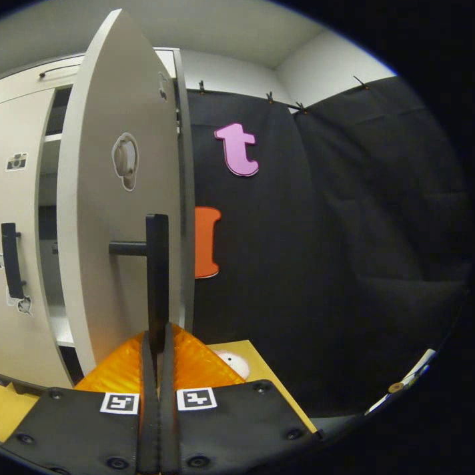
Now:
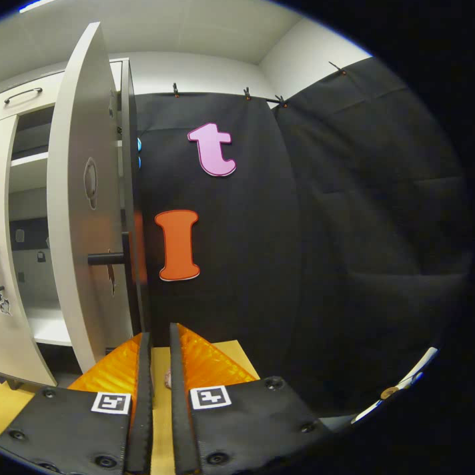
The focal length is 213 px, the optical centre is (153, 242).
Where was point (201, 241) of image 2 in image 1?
[222, 239]
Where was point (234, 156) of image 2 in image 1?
[257, 157]
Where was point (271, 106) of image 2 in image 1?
[291, 112]
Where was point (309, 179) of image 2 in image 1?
[325, 185]
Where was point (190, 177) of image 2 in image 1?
[214, 175]
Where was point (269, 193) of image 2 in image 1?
[288, 196]
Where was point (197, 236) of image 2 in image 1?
[219, 234]
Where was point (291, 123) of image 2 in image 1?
[311, 130]
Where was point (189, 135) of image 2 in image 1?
[216, 133]
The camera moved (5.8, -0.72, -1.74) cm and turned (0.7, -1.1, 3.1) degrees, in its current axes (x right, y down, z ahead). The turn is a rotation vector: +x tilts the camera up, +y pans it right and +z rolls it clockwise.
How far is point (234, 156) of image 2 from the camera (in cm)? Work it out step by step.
Same point in image 1: (257, 157)
Lens distortion: too large to triangulate
Depth by eye ≈ 48.8 cm
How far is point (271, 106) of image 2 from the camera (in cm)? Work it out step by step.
Same point in image 1: (291, 112)
Lens distortion: too large to triangulate
Depth by eye ≈ 50.3 cm
